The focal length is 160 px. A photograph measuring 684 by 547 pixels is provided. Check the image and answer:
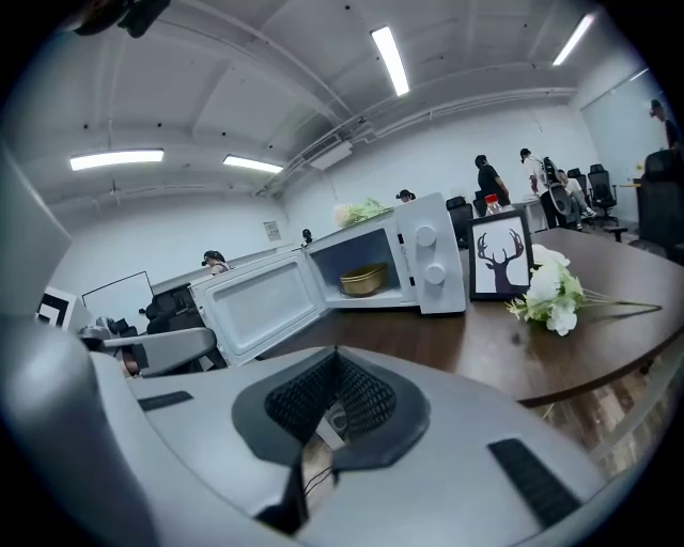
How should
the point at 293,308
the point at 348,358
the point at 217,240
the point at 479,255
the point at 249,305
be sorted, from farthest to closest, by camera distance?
the point at 217,240
the point at 293,308
the point at 249,305
the point at 479,255
the point at 348,358

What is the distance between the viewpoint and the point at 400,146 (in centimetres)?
281.1

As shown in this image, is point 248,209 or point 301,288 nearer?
point 301,288

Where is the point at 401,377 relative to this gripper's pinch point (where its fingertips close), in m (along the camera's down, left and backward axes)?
(0.001, -0.037, 0.037)

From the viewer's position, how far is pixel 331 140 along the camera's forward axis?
2787 mm

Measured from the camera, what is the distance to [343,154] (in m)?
3.226

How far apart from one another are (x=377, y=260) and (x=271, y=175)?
163.72 inches

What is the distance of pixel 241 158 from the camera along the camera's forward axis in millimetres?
2176

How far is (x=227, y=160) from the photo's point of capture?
6.694ft

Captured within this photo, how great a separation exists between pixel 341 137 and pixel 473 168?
9.028 ft

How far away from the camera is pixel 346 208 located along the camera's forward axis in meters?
0.459

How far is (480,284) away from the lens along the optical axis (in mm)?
316

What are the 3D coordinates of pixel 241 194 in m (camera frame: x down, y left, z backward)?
(-1.964, 2.633, -3.607)

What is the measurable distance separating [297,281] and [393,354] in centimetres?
36.9

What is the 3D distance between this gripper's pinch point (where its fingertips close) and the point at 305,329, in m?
0.429

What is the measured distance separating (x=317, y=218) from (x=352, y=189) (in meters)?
1.257

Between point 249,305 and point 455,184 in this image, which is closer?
point 249,305

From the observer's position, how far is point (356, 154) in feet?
10.838

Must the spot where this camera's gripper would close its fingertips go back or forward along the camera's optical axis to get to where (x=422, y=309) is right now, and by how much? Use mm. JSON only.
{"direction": "forward", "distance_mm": 230}

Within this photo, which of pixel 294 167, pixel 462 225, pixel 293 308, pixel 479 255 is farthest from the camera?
pixel 294 167

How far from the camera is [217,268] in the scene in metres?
1.983

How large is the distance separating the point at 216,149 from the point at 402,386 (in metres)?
3.864

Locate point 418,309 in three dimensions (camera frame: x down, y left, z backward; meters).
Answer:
(0.103, -0.200, -0.391)

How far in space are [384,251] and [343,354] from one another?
0.612 m

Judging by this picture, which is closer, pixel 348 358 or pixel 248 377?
pixel 248 377

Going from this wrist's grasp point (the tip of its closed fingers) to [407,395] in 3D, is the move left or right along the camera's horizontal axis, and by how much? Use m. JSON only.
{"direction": "right", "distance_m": 0.036}

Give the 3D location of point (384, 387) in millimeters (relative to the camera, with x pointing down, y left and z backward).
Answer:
(57, -21, -67)
